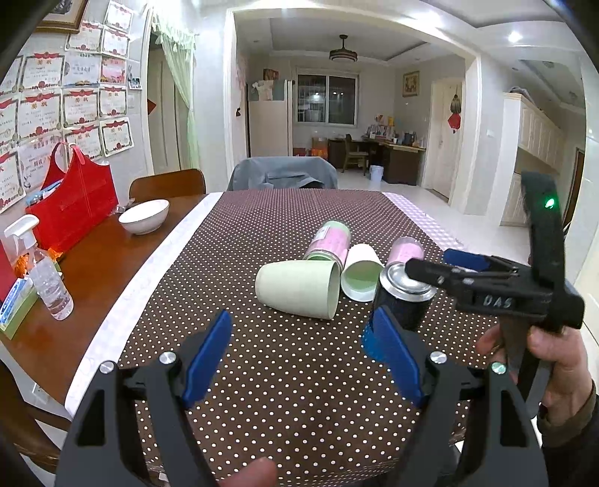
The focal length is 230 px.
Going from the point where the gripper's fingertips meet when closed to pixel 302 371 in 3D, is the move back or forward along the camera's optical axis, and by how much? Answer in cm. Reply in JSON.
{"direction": "forward", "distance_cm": 11.1}

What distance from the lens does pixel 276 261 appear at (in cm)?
44.0

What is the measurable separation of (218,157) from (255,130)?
5.333 ft

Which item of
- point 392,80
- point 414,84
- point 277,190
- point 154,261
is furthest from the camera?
point 392,80

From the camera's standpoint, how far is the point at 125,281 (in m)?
0.367

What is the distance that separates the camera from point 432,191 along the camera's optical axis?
139.38 inches

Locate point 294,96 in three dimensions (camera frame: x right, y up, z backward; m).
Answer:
(-0.158, 3.298, -4.145)

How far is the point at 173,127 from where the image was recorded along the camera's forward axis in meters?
1.829

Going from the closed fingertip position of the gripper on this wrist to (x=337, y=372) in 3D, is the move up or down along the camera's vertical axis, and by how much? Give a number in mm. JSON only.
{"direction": "down", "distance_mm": 107}

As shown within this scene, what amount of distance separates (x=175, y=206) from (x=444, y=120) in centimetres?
421.3

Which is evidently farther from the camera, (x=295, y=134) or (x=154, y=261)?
(x=295, y=134)

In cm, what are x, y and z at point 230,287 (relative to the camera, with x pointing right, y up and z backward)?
(-11.8, -6.1, -37.1)

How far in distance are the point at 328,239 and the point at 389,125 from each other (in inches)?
204.90

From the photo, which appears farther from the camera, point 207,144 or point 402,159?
point 402,159

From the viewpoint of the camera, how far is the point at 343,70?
382.4cm

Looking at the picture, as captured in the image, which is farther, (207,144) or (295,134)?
(295,134)

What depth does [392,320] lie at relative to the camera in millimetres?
97

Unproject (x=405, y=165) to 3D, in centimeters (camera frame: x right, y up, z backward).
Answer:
(184.9, 152.2, -361.2)

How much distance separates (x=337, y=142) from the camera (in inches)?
171.51

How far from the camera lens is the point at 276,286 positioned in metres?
0.294

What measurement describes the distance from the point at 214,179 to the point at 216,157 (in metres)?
0.245

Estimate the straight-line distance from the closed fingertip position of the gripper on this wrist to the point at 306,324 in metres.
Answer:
0.187

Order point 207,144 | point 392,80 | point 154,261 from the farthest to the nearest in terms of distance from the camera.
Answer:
point 392,80 → point 207,144 → point 154,261

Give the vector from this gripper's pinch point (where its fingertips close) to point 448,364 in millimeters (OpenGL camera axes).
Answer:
(54, -7, 67)

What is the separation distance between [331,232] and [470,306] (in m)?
0.296

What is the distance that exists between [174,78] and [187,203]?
157.9cm

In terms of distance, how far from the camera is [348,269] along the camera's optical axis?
0.334 m
